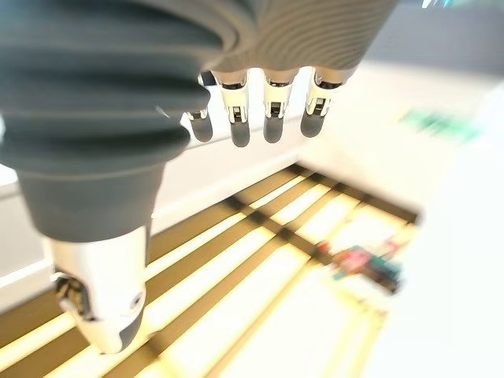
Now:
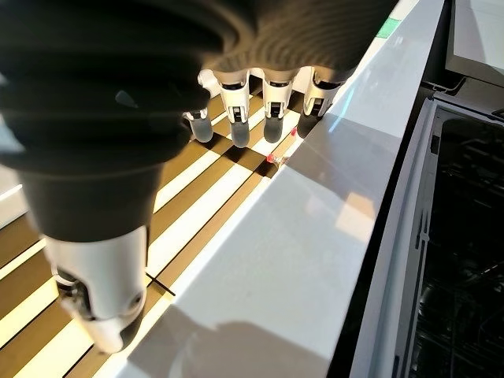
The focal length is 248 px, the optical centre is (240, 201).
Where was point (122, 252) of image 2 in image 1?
on the gripper
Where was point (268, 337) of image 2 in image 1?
out of view
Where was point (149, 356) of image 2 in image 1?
out of view
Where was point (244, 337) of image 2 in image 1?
out of view
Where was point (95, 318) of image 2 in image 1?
on the gripper
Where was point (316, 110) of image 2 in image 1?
on the gripper
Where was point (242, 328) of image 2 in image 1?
out of view
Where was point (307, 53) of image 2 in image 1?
on the gripper
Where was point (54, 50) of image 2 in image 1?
on the gripper
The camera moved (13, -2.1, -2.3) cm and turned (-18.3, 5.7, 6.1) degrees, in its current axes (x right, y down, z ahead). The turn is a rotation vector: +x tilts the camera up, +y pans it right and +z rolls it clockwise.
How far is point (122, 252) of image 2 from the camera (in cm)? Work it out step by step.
Match in image 1: it moves with the camera, so can't triangulate
Depth ≈ 6.9 cm
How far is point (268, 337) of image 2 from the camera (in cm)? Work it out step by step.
Match in image 1: out of view, so can't triangulate
Depth ≈ 7.6 cm
